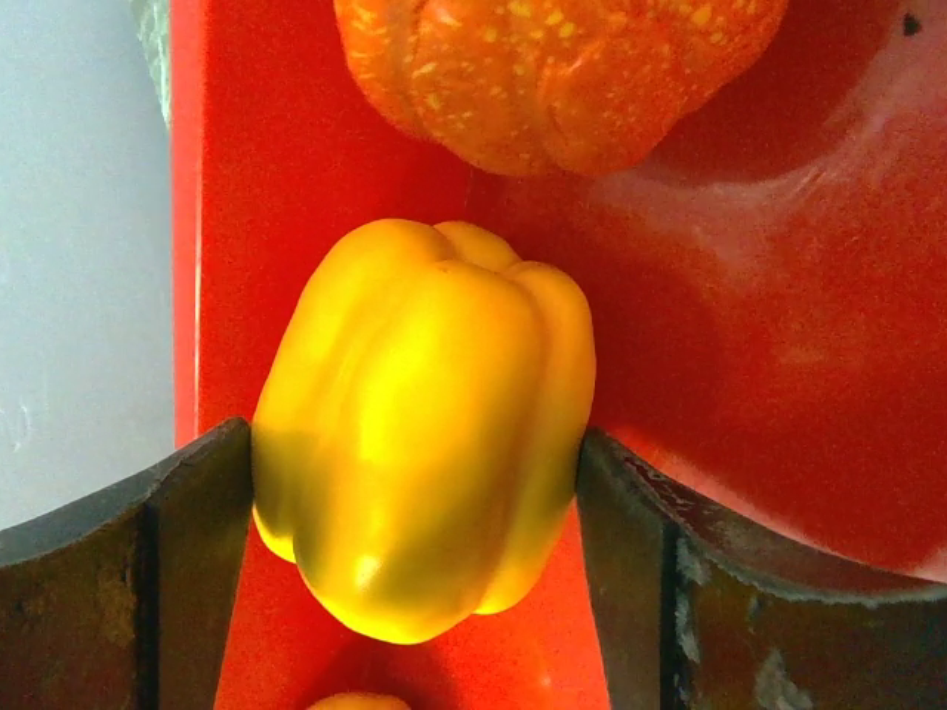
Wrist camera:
Quick check: the yellow pepper at pixel (426,429) wider than 1 inch? Return JSON.
Answer:
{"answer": true}
Can you estimate how far the yellow pepper at pixel (426,429) is from the red tray at pixel (796,372), in inches? Return JSON.
Answer:
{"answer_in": 3.0}
Which one is more in the foreground, the yellow pepper at pixel (426,429) or the orange lumpy toy at pixel (561,76)? Return JSON.
Answer:
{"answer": "orange lumpy toy"}
